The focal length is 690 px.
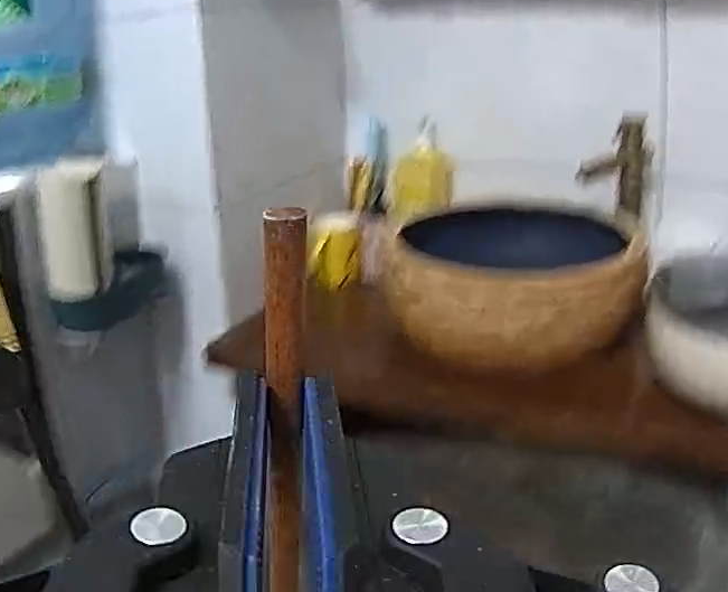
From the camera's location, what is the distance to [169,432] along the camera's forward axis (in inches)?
47.77

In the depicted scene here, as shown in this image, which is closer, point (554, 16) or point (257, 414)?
point (257, 414)

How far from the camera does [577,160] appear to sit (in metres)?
1.120

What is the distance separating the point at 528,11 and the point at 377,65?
11.90 inches

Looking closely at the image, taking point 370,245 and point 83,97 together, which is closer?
point 83,97

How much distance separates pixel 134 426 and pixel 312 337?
14.71 inches

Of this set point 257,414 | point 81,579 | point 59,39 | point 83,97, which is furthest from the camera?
point 83,97

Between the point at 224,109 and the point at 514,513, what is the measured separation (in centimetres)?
68.1

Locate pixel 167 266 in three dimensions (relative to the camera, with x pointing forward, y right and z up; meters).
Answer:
(1.068, -0.313, 0.044)

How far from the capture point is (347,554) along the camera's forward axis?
0.080m

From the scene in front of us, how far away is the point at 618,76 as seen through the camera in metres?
1.040

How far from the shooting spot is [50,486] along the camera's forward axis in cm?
95.1

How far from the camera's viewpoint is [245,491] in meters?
0.090

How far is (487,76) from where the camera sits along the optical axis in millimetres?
1137

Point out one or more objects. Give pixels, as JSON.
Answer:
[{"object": "brown wooden chopstick", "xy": [284, 298]}]

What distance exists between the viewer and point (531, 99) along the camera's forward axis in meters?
1.117

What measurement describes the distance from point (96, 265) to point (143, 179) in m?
0.215

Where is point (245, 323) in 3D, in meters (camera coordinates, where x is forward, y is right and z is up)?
(1.065, -0.184, -0.045)
